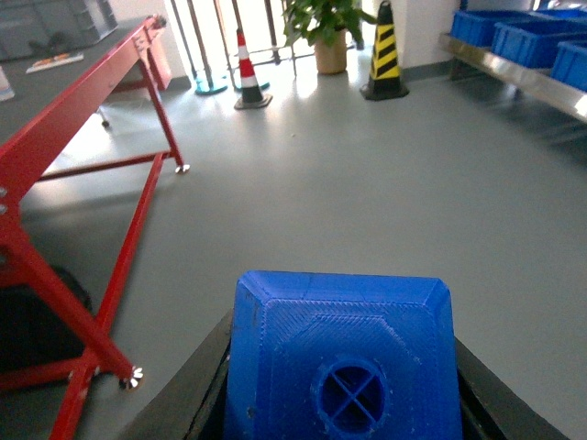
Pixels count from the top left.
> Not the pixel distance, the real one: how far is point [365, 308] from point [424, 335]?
0.5 in
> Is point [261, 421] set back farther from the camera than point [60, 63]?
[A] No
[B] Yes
A
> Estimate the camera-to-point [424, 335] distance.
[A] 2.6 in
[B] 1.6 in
A
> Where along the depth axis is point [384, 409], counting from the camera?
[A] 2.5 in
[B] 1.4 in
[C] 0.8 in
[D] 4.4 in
A
